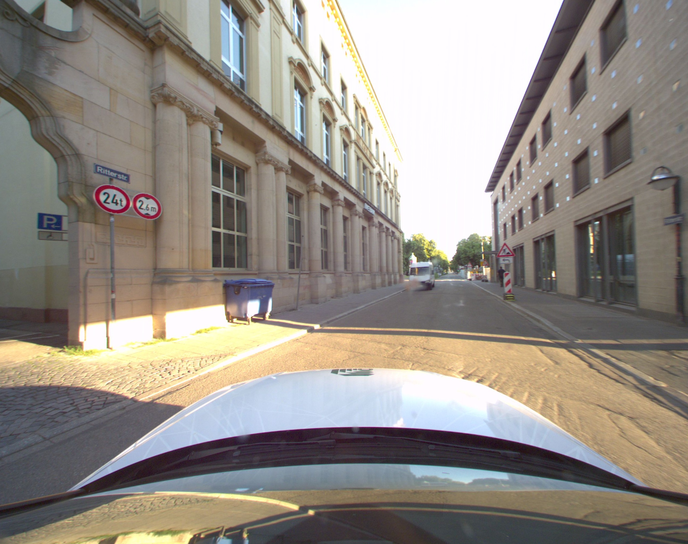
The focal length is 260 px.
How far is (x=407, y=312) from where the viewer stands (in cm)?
1001

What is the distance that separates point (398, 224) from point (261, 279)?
95.9ft

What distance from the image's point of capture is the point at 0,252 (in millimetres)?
9402

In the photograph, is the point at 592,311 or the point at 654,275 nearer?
the point at 654,275

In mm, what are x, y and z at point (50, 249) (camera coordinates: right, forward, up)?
(-9292, 8027, 660)

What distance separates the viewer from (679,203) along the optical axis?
19.7ft

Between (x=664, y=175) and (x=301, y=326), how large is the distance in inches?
379

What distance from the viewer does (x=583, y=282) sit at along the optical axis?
35.9 feet

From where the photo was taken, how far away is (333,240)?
1604cm

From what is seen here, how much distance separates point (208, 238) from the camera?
282 inches

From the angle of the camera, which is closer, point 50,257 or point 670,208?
point 670,208

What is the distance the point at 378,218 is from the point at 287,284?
15.9 metres

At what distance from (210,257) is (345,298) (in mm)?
8946

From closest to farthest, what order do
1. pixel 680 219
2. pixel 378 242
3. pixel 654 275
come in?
pixel 680 219, pixel 654 275, pixel 378 242

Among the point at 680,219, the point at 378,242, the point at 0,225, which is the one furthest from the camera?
the point at 378,242

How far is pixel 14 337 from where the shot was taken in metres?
6.24

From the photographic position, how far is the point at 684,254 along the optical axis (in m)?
5.92

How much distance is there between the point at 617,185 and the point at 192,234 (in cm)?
1295

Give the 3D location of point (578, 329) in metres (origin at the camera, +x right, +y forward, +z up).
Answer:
(5.72, 6.42, -1.45)

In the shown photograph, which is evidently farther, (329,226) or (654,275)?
(329,226)

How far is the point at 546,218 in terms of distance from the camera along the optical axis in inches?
569

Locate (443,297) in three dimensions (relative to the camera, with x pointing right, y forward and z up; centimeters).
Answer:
(557, 1514, -155)

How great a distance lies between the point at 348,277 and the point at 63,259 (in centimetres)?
1333
